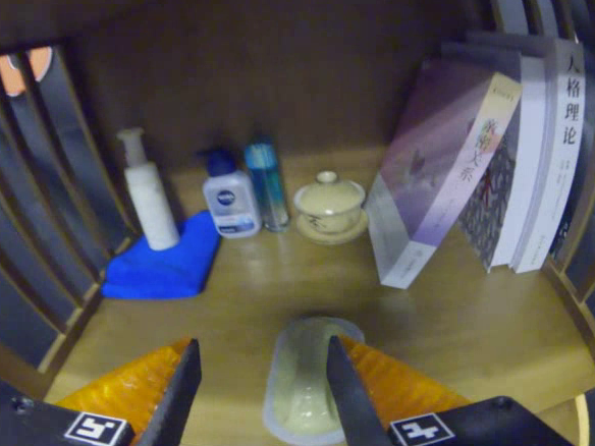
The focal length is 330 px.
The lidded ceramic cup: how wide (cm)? 8
